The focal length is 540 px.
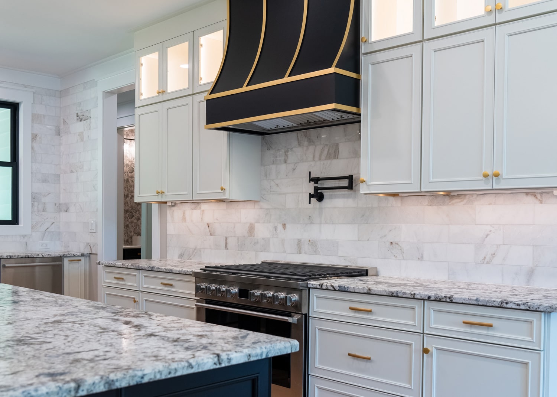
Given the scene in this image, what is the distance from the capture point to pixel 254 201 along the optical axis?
4215 millimetres

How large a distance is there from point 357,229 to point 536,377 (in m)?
1.54

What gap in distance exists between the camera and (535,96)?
2.53 metres

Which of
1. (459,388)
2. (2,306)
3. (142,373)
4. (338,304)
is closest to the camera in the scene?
(142,373)

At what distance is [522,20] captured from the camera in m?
2.58

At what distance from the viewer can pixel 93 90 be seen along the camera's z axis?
19.3 feet

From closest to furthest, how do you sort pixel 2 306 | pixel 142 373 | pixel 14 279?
pixel 142 373 < pixel 2 306 < pixel 14 279

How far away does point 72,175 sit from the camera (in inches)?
244

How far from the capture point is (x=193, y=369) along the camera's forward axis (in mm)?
1218

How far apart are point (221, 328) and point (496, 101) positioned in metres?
1.83

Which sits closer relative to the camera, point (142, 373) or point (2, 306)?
point (142, 373)

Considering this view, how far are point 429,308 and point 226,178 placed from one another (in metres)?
1.92

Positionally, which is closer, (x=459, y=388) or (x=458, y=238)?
(x=459, y=388)

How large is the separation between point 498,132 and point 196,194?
2329 millimetres

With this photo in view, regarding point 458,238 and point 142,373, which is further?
point 458,238

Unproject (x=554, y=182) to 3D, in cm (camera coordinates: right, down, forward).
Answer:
(124, -7, 244)

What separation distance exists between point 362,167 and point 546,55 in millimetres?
1095

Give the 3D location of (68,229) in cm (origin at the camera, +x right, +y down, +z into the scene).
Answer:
(-241, 36, 623)

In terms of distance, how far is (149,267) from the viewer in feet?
13.5

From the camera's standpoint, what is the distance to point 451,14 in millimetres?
2893

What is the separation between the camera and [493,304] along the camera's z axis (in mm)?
2312

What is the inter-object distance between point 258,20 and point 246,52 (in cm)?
22

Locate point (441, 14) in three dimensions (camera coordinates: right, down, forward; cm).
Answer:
(87, -98, 290)
